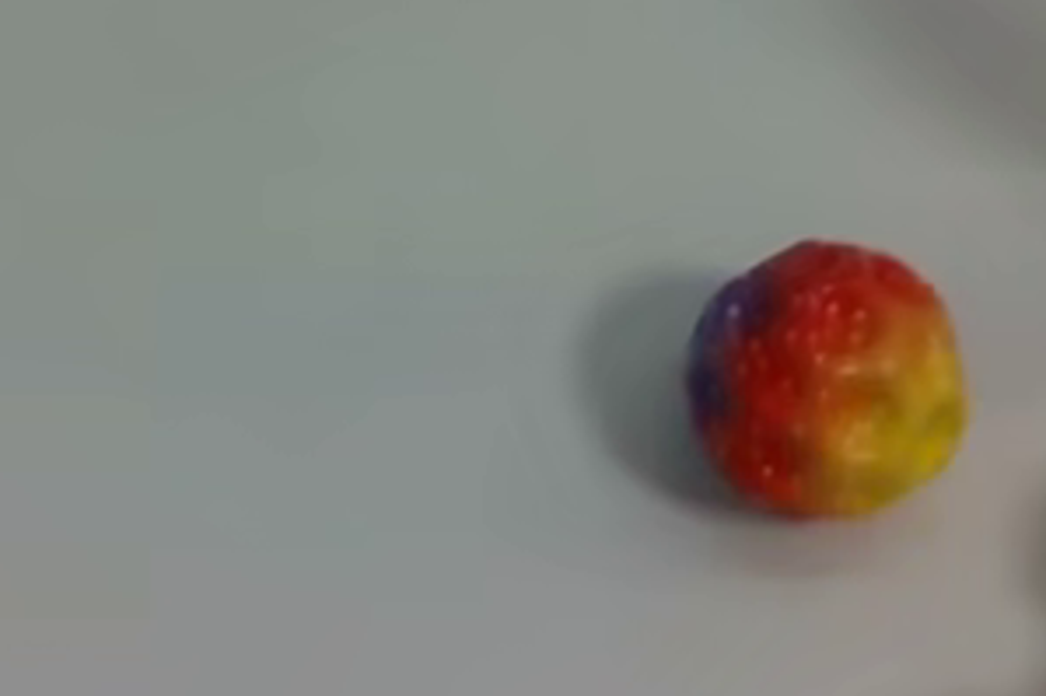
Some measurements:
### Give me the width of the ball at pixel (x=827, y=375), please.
6.3 cm

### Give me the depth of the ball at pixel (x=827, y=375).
48.3 cm

